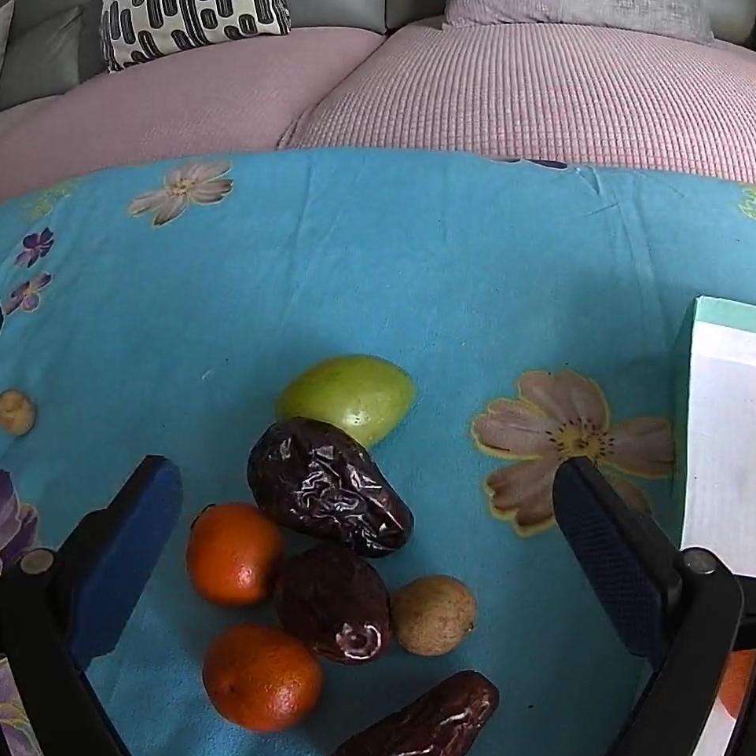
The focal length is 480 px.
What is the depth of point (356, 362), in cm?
17.5
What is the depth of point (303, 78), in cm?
55.4
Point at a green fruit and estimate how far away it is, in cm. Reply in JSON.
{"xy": [364, 395], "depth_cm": 16.4}
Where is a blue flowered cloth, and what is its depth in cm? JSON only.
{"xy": [163, 295], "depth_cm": 25.7}
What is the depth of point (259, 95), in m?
0.501
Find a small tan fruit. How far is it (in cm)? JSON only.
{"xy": [434, 611], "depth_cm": 11.6}
